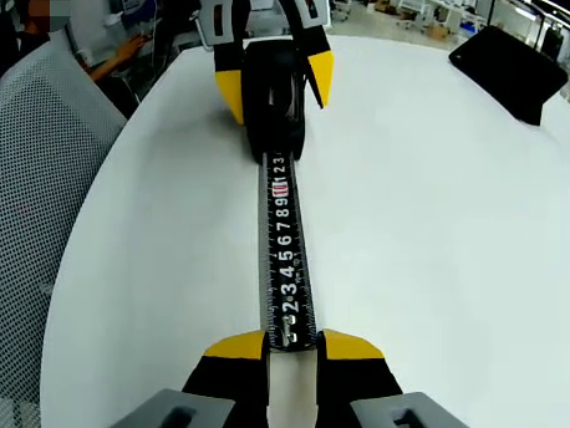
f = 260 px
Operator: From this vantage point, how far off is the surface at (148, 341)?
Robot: 12.8 cm.
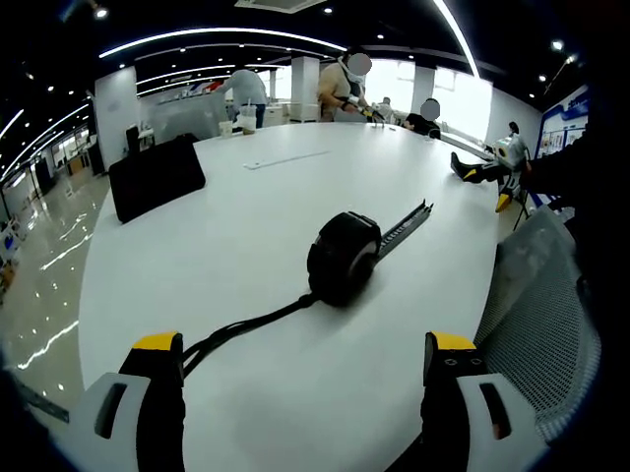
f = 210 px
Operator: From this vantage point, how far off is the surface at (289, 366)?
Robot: 16.4 cm.
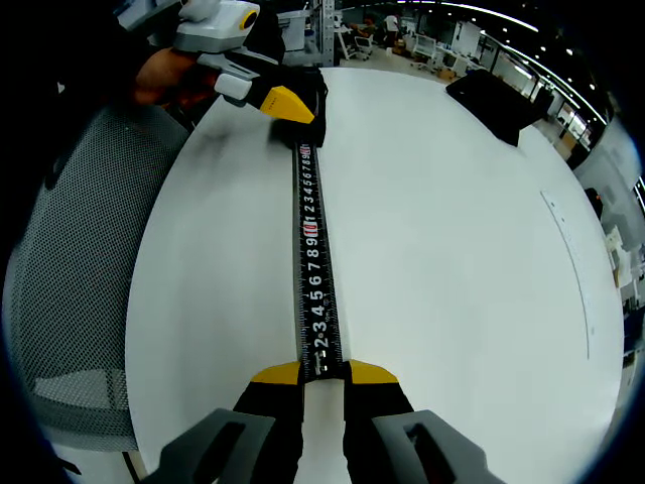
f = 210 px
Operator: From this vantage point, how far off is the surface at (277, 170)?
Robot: 20.1 cm.
